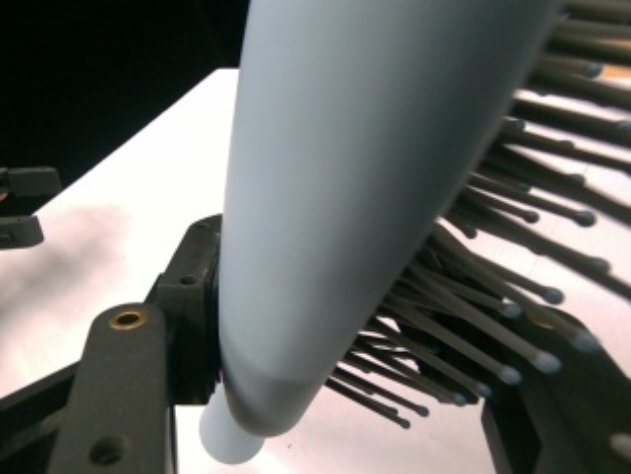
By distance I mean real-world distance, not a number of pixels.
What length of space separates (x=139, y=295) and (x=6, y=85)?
88.5 cm

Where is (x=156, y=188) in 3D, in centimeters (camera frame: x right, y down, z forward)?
(-17.0, -5.2, 44.5)

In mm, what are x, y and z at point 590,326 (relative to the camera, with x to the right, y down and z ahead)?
(134, 44, 222)

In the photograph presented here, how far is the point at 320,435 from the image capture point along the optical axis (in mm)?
220

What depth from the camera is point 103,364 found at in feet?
0.19

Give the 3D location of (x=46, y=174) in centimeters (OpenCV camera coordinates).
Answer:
(-24.0, -5.5, 36.0)

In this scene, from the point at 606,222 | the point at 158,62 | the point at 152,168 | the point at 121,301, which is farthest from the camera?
the point at 158,62

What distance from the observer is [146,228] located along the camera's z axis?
1.308ft

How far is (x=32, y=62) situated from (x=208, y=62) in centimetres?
55.9

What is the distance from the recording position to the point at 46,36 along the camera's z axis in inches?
37.50

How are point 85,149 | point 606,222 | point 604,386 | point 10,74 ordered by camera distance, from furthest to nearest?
point 85,149, point 10,74, point 606,222, point 604,386

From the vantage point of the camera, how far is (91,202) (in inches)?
18.38

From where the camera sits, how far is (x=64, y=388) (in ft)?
0.21

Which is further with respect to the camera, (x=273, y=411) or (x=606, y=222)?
(x=606, y=222)

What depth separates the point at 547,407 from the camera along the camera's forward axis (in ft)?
0.20

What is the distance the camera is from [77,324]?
331 mm

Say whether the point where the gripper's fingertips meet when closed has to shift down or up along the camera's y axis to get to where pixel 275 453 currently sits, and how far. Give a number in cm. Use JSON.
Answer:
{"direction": "down", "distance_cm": 10.5}

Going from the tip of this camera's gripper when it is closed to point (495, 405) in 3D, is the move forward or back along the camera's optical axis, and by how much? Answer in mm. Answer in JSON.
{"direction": "back", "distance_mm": 42}

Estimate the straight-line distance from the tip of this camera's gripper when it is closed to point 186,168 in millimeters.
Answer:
380

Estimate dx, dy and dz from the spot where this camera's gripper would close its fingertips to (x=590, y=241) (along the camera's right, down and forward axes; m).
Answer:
(0.156, -0.004, 0.143)

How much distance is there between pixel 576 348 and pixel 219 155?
0.43 metres

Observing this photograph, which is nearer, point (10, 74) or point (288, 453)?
point (288, 453)

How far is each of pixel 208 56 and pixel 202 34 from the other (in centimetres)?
6.7

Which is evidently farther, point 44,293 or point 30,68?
point 30,68

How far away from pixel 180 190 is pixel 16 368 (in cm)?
21.2

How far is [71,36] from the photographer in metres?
1.00

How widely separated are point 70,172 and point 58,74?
24.2 cm
